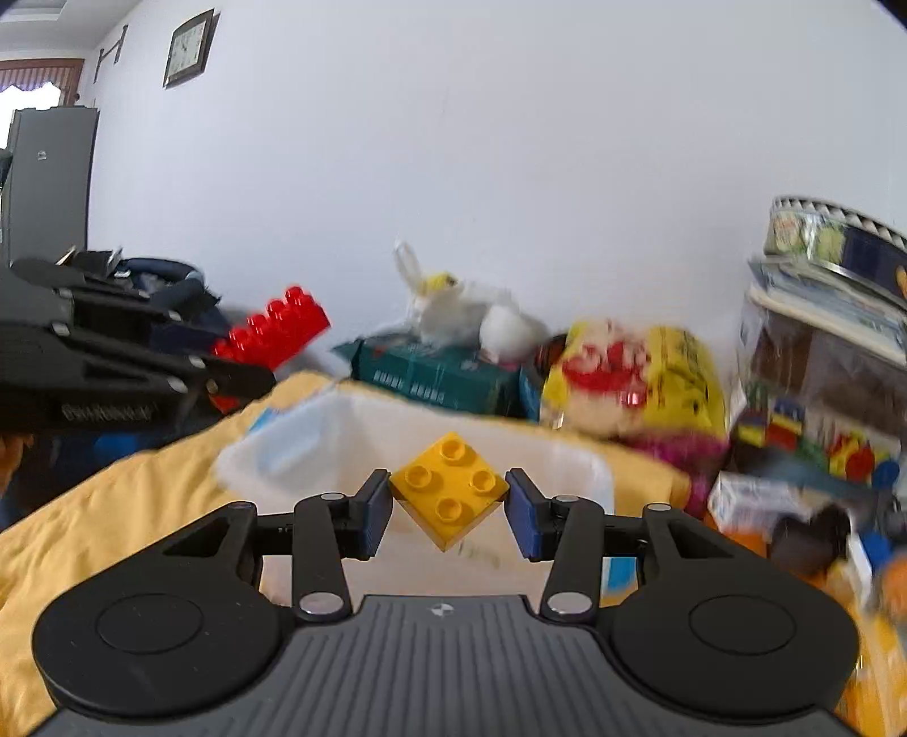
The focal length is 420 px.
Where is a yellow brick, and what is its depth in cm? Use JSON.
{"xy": [448, 488], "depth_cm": 12.8}
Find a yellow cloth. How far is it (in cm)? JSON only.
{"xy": [113, 511], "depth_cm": 32.4}
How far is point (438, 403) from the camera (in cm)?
65.3
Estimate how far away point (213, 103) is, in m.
0.903
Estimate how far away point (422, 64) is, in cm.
66.8
